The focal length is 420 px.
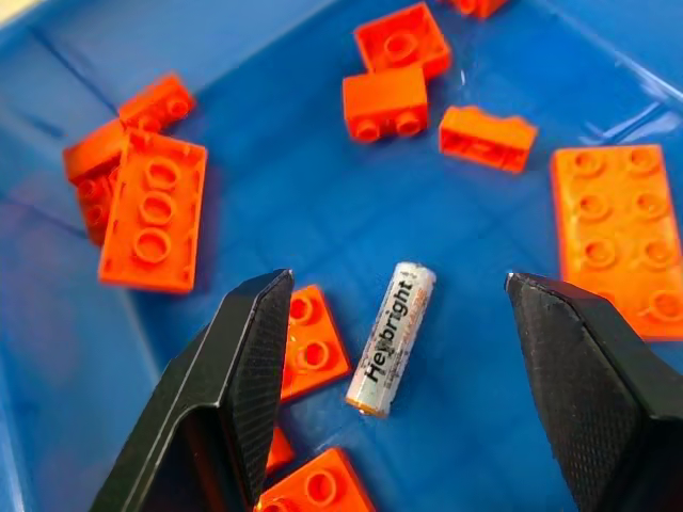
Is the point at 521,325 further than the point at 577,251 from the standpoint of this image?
No

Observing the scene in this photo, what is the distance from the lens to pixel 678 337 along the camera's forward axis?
11.7 cm

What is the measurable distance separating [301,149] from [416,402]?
10.7 centimetres

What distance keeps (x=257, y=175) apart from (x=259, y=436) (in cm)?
12.2

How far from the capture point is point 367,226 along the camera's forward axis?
0.510ft

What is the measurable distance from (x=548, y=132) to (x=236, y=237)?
12.3 centimetres

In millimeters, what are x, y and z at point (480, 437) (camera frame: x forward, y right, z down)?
(123, 42, 54)

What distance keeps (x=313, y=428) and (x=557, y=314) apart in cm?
8.6

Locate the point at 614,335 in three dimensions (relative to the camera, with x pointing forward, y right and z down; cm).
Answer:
(6.8, 4.5, 1.3)

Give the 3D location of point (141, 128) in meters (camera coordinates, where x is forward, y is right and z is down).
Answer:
(0.183, -0.085, -0.056)

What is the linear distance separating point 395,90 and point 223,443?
0.138m

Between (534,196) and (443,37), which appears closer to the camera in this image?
(534,196)

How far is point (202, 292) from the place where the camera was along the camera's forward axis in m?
0.158

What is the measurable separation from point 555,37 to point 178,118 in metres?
0.164

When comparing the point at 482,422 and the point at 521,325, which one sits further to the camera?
the point at 482,422

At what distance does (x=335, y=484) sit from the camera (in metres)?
0.116

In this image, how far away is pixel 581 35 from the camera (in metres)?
0.164

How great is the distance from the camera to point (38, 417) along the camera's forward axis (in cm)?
10.8

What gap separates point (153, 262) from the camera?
0.501 feet

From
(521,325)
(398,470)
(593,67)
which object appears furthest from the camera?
(593,67)

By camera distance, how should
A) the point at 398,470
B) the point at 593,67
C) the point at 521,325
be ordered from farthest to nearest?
1. the point at 593,67
2. the point at 398,470
3. the point at 521,325

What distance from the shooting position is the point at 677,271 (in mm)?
122

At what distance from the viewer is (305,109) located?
0.182m
